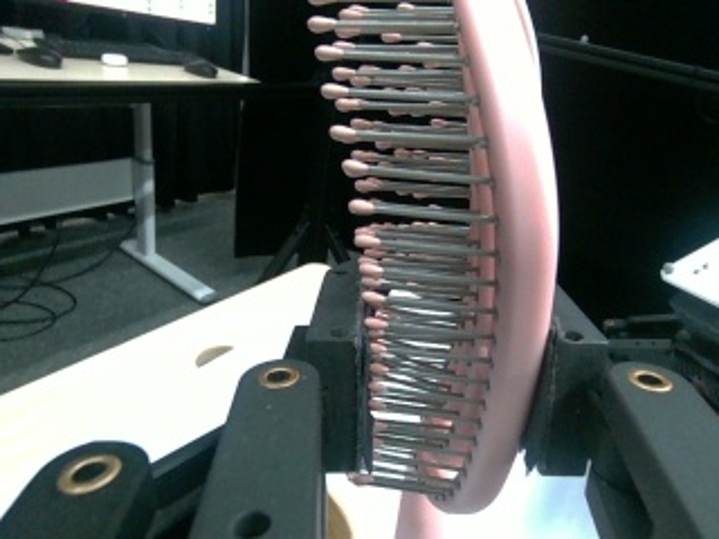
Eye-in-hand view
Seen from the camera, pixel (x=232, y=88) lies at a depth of 1.24 m.
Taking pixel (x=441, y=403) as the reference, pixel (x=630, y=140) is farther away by 1.01 m.
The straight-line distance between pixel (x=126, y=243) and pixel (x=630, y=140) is 1.71 m.
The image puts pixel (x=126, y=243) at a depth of 1.89 m.
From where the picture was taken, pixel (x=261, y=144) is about 1.68 m away.
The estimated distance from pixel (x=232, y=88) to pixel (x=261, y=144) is 0.44 m.
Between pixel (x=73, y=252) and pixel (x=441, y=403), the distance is 2.02 m.
